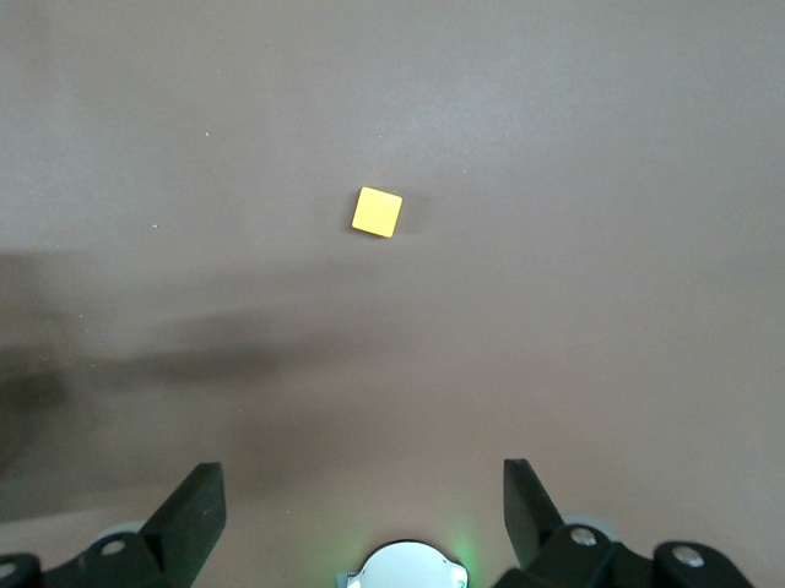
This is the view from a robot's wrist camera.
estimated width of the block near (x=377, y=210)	54mm
